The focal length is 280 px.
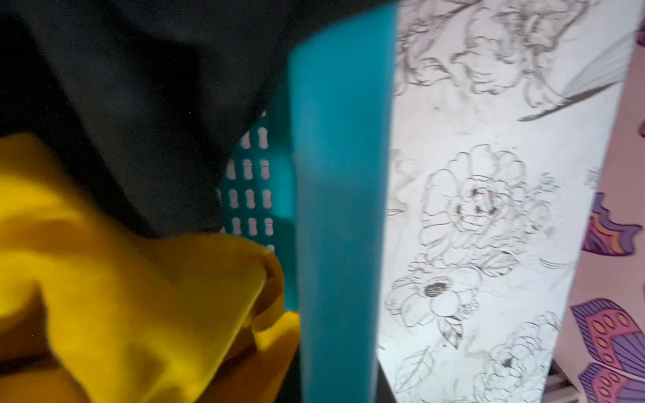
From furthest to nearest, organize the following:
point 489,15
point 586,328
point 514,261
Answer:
point 586,328
point 514,261
point 489,15

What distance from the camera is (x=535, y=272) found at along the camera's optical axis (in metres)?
0.284

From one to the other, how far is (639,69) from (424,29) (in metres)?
0.254

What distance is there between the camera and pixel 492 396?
332 mm

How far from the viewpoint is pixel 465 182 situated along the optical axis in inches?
9.21

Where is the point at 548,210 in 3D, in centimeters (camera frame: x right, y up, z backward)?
(22.1, -0.8, -26.1)

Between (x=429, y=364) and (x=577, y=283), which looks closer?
(x=429, y=364)

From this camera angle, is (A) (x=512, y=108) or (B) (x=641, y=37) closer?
(A) (x=512, y=108)

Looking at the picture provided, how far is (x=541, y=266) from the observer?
0.928 feet

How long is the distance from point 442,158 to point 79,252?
0.223 m

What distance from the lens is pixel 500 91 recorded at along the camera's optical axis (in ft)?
0.701

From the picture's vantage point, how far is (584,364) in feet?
1.160

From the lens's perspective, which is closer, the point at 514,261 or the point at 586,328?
the point at 514,261

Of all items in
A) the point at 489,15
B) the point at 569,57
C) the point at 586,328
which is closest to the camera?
the point at 489,15

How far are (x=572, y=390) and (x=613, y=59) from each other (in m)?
0.389

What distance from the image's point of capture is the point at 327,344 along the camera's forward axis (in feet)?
0.157

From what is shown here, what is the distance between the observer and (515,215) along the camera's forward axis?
0.255 meters

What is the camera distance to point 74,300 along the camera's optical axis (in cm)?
7.1

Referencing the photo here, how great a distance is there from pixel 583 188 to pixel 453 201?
0.145m

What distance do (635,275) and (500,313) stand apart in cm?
15.2

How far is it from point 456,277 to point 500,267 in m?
0.049

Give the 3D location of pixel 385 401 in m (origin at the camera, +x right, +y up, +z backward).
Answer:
(0.014, -0.040, -0.061)

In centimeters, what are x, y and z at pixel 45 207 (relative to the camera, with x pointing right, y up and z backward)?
(-6.6, -0.1, -7.0)
